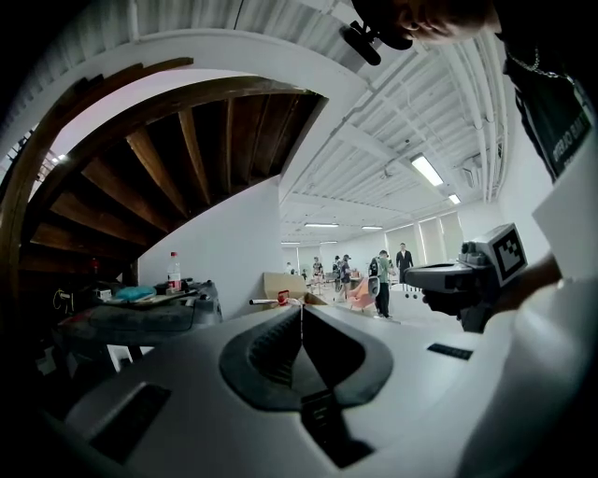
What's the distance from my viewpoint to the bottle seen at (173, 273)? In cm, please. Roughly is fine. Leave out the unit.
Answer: 54
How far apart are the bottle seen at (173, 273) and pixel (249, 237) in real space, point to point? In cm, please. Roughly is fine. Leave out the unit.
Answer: 118
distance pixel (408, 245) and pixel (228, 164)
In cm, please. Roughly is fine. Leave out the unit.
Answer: 645
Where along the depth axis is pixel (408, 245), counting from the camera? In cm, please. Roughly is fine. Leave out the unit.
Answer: 493
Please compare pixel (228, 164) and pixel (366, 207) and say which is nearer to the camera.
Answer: pixel (228, 164)
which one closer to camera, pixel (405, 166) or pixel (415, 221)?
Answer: pixel (405, 166)
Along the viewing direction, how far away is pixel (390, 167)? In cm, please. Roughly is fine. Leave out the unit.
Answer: 171
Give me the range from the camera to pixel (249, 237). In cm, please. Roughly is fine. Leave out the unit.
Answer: 171
